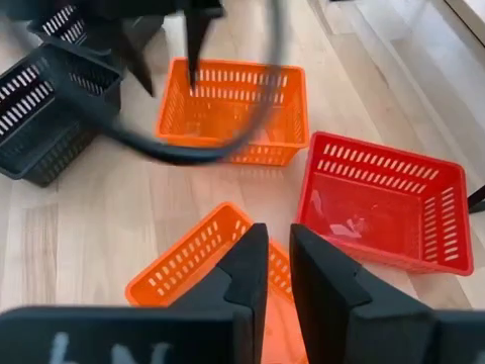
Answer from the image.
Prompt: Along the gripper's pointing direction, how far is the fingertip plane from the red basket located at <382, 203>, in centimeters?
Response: Approximately 23.1 cm

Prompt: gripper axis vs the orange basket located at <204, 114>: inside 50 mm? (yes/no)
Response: No

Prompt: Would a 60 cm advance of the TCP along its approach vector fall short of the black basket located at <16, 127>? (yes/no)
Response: No

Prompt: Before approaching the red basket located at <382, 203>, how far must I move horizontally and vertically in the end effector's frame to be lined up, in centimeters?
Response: Right 13.7 cm / down 9.4 cm

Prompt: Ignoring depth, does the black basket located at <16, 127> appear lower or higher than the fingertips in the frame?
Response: Higher

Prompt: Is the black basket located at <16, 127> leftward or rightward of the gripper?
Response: Left

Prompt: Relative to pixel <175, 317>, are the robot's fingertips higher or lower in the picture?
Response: Higher

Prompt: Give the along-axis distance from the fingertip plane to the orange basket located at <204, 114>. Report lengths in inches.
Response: Approximately 12.2 in

